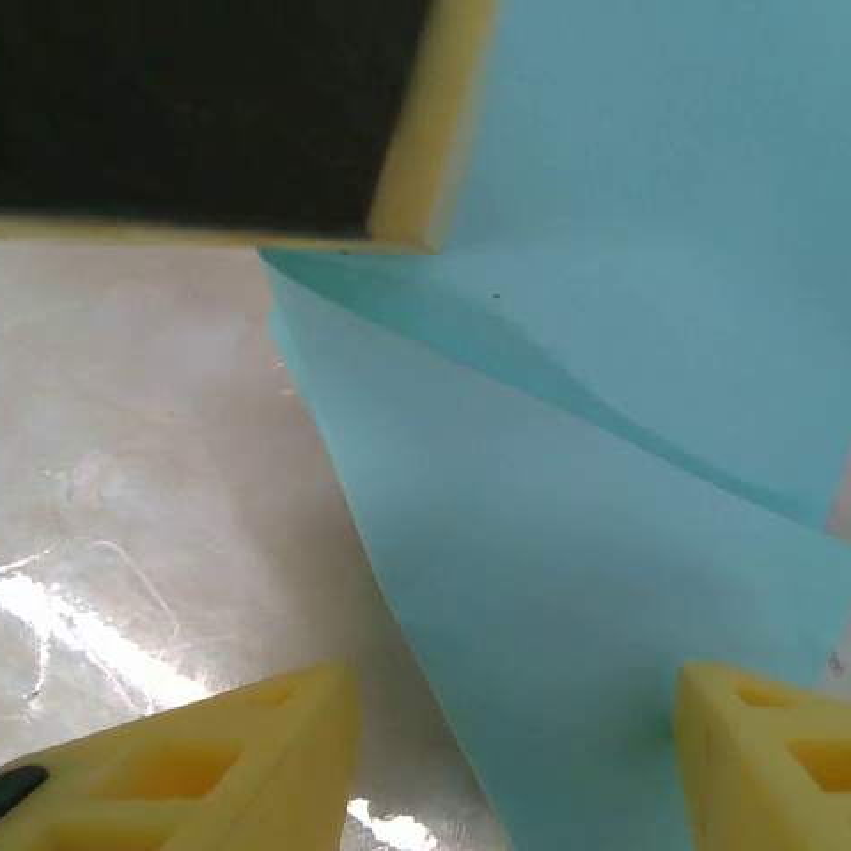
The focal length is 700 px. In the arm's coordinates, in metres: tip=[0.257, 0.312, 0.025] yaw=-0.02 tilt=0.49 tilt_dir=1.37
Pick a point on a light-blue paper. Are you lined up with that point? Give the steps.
Light-blue paper: pixel (587, 415)
Going straight down, the gripper lands at: (508, 658)
Offset right in the image ≈ 0.013 m
Offset up in the image ≈ 0.038 m
Image right, in the arm's axes = (cos(yaw), sin(yaw)) = (cos(-0.02), sin(-0.02)) = (1.000, -0.020)
Image up, in the arm's axes = (-sin(yaw), cos(yaw)) = (0.020, 1.000)
Move = offset right × image right + offset up × image up = 0.013 × (1.000, -0.020) + 0.038 × (0.020, 1.000) = (0.014, 0.038) m
Goal = tip + move = (0.257, 0.312) + (0.014, 0.038) = (0.271, 0.350) m
Length of the move = √(0.014² + 0.038²) = 0.040 m
Lined up (within 0.02 m)? 0.040 ≥ 0.02, so no
